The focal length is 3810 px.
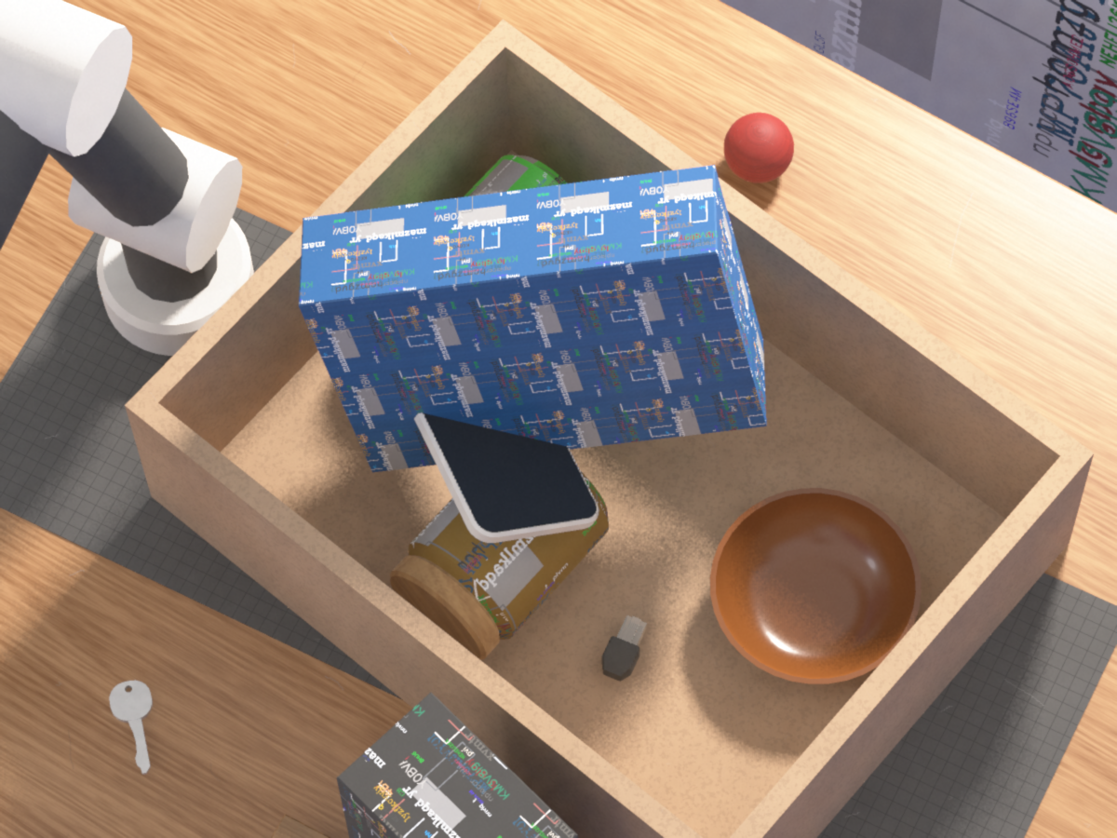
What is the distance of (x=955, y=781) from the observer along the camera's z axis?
6.580 feet

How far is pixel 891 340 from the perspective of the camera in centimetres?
199.1

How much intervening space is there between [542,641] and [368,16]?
402 millimetres

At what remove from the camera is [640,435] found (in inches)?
78.40

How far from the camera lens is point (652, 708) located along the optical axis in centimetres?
202.2

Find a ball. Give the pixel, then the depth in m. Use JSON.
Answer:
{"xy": [759, 147], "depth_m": 2.122}

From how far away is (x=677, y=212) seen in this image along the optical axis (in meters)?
1.88

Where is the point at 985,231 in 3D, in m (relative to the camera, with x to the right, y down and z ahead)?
(0.240, -0.105, 2.140)

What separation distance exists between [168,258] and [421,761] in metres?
0.33

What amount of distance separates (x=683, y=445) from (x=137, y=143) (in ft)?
1.22

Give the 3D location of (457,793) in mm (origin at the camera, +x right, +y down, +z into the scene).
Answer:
(-49, 181, 1842)

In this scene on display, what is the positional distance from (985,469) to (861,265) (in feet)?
0.53

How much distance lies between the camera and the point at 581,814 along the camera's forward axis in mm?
1949

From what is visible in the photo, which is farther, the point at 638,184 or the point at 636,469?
the point at 636,469

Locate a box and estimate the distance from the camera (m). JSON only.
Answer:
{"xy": [538, 315], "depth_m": 1.903}

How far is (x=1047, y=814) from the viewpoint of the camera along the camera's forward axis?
199.8cm

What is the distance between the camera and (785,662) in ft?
6.63

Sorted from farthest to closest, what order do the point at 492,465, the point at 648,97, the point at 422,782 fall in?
the point at 648,97, the point at 492,465, the point at 422,782

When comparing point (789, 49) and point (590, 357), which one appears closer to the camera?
point (590, 357)
